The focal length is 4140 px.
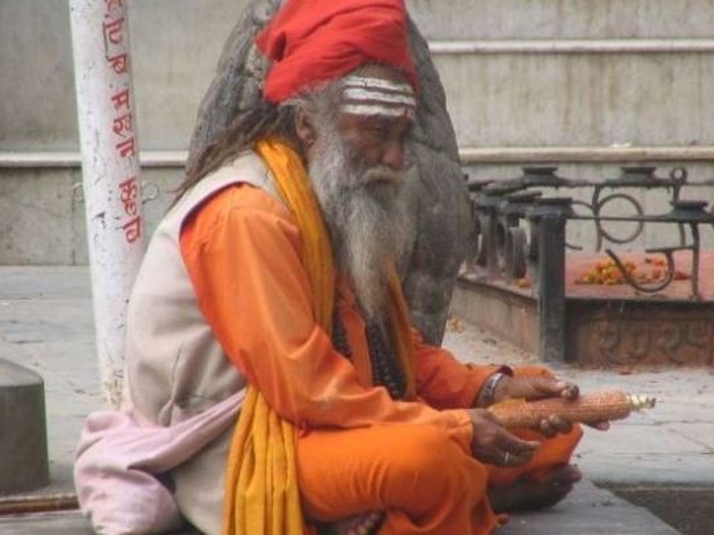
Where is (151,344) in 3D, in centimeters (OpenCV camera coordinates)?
(-44, 17, 888)

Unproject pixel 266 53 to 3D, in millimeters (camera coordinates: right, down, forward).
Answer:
(-196, -465, 9000)

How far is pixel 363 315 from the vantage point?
909 centimetres

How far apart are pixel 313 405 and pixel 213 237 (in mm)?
415

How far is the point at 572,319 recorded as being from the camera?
58.5 feet

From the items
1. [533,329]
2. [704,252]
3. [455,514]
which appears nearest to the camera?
[455,514]

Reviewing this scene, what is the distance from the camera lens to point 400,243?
903cm

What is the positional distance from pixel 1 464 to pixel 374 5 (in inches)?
109

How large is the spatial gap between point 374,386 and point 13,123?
16.7m

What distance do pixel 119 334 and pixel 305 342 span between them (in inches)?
160

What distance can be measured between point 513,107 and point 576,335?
8.51 m

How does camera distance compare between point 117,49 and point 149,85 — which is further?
point 149,85

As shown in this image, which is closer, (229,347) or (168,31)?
(229,347)

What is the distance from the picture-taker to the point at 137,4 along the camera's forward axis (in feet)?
84.5

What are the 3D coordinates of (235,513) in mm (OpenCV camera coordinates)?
(-252, 508, 8555)

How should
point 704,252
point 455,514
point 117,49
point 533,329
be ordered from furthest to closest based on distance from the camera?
point 704,252 → point 533,329 → point 117,49 → point 455,514

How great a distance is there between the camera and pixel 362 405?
8469 mm

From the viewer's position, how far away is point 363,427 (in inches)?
332

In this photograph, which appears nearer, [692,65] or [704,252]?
[704,252]

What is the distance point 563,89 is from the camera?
2628 centimetres

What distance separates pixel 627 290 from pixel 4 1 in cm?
819

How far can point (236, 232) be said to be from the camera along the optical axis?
8.48 metres

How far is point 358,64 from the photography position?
8688 mm
